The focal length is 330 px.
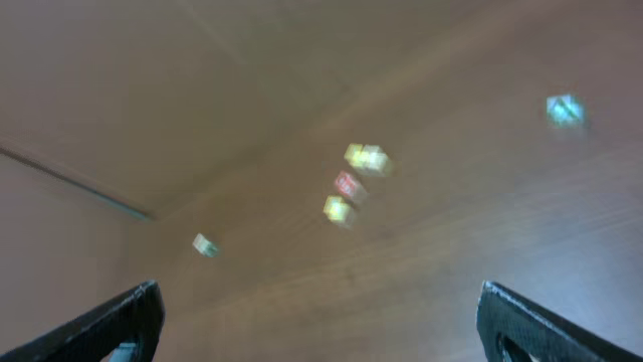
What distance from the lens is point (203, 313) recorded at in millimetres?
658

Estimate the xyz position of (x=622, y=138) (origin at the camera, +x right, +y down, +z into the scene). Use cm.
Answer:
(33.3, -4.5, 35.4)

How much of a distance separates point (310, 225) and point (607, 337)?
0.410 m

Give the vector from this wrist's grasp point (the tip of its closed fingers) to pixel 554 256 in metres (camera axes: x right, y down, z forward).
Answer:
(0.248, 0.046, 0.245)

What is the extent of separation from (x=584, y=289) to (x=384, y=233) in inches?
9.31

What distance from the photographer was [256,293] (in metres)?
0.591

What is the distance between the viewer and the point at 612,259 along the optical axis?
310 millimetres

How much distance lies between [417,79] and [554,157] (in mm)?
285

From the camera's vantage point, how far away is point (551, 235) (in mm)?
351

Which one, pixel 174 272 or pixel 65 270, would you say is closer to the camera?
pixel 174 272

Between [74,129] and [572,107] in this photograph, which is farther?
[74,129]

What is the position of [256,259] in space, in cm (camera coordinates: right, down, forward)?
(-12.1, 15.7, 63.8)

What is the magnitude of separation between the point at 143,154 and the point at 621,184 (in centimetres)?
94.6

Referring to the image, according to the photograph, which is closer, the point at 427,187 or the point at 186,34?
the point at 427,187

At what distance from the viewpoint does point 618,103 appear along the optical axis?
37.4 cm

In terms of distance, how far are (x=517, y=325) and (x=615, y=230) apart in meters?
0.346

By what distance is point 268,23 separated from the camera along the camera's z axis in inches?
23.76

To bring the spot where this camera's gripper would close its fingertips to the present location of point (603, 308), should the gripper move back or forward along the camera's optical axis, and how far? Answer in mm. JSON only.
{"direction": "forward", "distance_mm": 203}

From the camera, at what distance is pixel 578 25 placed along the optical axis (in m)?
0.453

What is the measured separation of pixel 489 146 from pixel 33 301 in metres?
1.129

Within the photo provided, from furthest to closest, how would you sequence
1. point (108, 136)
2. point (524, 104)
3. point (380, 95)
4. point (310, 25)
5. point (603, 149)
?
point (108, 136), point (380, 95), point (310, 25), point (524, 104), point (603, 149)

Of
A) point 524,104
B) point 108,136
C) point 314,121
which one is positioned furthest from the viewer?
point 108,136

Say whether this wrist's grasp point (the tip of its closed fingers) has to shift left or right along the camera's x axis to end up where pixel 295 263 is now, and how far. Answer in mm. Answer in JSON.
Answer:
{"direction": "left", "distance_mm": 39}

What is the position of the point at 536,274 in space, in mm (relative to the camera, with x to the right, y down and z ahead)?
(231, 100, 342)

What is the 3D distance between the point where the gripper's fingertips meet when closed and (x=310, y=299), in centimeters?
44.2

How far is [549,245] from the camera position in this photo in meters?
0.347

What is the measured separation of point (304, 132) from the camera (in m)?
0.753
